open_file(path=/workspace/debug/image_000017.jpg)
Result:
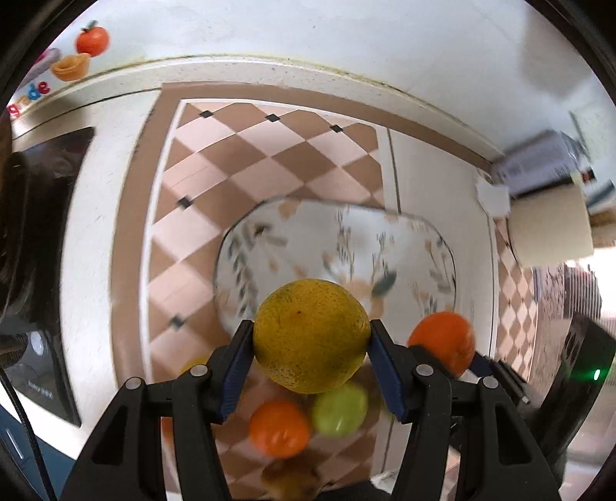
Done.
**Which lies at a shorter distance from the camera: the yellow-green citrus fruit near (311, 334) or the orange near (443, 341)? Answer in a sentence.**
In the depth comparison of the yellow-green citrus fruit near (311, 334) and the orange near (443, 341), the closer one is the yellow-green citrus fruit.

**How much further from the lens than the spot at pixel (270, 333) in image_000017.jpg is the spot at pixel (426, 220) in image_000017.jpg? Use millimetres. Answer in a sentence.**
Along the optical axis, the spot at pixel (426, 220) in image_000017.jpg is offset behind the spot at pixel (270, 333) in image_000017.jpg by 200 mm.

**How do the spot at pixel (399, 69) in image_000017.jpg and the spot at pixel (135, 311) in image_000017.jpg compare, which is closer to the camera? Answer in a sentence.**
The spot at pixel (399, 69) in image_000017.jpg and the spot at pixel (135, 311) in image_000017.jpg differ in depth, and the closer of them is the spot at pixel (135, 311) in image_000017.jpg.

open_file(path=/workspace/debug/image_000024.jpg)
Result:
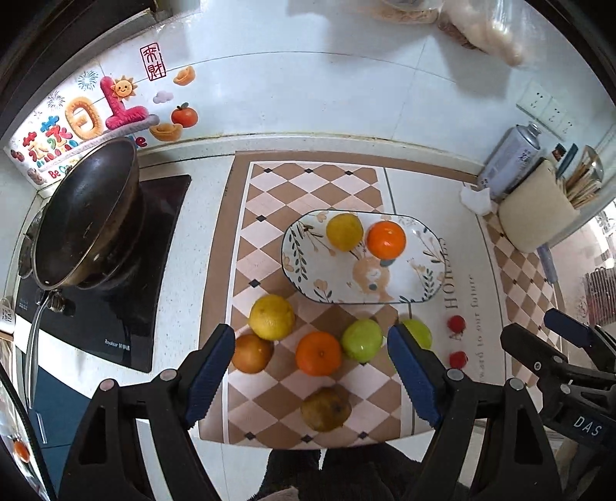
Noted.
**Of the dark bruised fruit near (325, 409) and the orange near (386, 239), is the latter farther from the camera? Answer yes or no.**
Yes

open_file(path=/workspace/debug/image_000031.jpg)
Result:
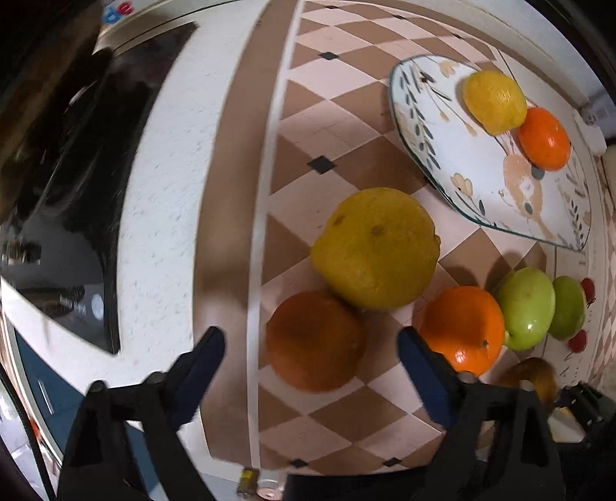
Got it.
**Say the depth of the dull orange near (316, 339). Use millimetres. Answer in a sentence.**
The depth of the dull orange near (316, 339) is 100 mm.

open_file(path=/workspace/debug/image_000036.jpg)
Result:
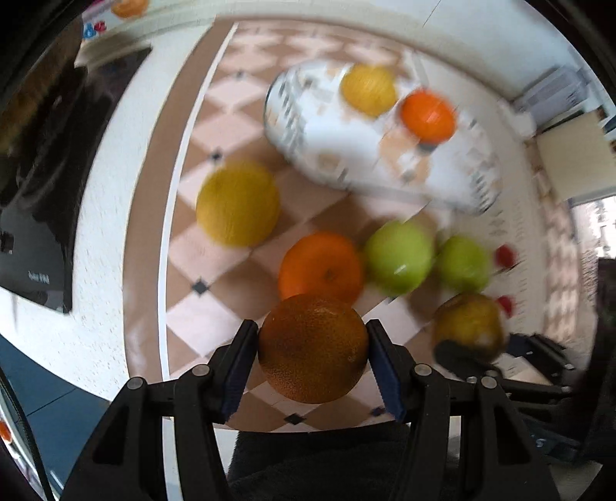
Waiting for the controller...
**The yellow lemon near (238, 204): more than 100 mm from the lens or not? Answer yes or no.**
Yes

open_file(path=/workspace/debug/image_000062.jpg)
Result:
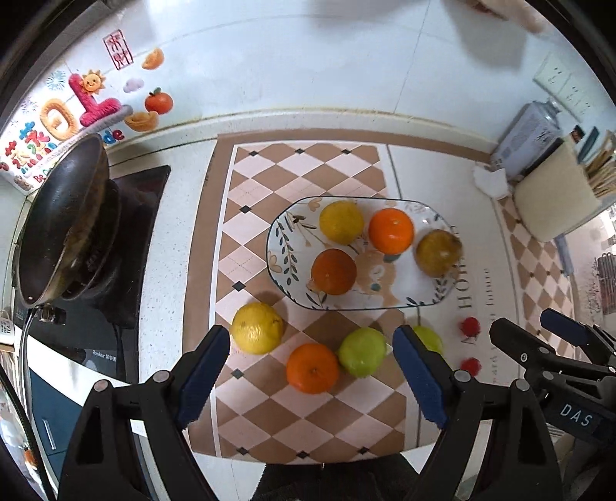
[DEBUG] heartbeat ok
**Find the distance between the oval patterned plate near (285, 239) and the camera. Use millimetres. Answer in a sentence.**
The range from the camera to the oval patterned plate near (285, 239) is 320 mm.

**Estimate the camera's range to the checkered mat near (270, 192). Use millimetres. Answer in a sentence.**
Looking through the camera, the checkered mat near (270, 192) is about 360 mm away.

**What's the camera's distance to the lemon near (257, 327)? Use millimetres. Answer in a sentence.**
The lemon near (257, 327) has a depth from the camera of 244 mm.

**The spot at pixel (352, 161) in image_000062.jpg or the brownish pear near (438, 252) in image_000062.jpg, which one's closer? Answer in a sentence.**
Comparing how far the brownish pear near (438, 252) in image_000062.jpg and the spot at pixel (352, 161) in image_000062.jpg are from the camera, the nearer is the brownish pear near (438, 252) in image_000062.jpg.

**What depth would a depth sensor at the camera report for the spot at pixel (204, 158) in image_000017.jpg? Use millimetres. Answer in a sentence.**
The range from the camera to the spot at pixel (204, 158) in image_000017.jpg is 222 mm.

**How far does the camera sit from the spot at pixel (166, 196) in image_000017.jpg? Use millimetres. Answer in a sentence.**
Along the camera's viewing axis, the spot at pixel (166, 196) in image_000017.jpg is 207 mm out.

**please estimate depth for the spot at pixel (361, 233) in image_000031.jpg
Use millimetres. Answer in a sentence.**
Relative to the camera, the spot at pixel (361, 233) in image_000031.jpg sits at a depth of 94 mm.

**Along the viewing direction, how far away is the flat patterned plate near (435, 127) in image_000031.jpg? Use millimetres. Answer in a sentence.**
Seen from the camera, the flat patterned plate near (435, 127) in image_000031.jpg lies at a depth of 140 mm.

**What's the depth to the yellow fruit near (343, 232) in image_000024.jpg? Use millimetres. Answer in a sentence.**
The camera sees the yellow fruit near (343, 232) in image_000024.jpg at a depth of 346 mm.

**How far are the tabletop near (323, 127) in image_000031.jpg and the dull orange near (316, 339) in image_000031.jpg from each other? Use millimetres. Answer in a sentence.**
The segment joining the tabletop near (323, 127) in image_000031.jpg and the dull orange near (316, 339) in image_000031.jpg has a length of 142 mm.

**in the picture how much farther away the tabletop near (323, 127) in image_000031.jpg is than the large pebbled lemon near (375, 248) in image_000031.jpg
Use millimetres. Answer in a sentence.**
The difference in camera distance, the tabletop near (323, 127) in image_000031.jpg minus the large pebbled lemon near (375, 248) in image_000031.jpg, is 60 mm.

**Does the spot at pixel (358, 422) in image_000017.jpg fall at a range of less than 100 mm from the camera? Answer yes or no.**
No

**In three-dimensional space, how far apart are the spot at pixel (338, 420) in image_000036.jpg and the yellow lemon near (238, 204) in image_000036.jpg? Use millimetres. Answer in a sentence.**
A string stretched from the spot at pixel (338, 420) in image_000036.jpg to the yellow lemon near (238, 204) in image_000036.jpg would measure 208 mm.

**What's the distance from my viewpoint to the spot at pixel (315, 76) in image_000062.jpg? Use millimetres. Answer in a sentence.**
The spot at pixel (315, 76) in image_000062.jpg appears at a camera distance of 300 mm.

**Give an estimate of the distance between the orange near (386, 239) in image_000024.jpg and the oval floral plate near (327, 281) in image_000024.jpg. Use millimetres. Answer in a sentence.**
From the orange near (386, 239) in image_000024.jpg to the oval floral plate near (327, 281) in image_000024.jpg it is 111 mm.

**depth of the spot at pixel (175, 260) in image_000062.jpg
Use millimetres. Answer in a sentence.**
The spot at pixel (175, 260) in image_000062.jpg is at a depth of 324 mm.

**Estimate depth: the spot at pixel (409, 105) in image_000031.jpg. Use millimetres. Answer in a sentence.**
The distance between the lens and the spot at pixel (409, 105) in image_000031.jpg is 133 mm.

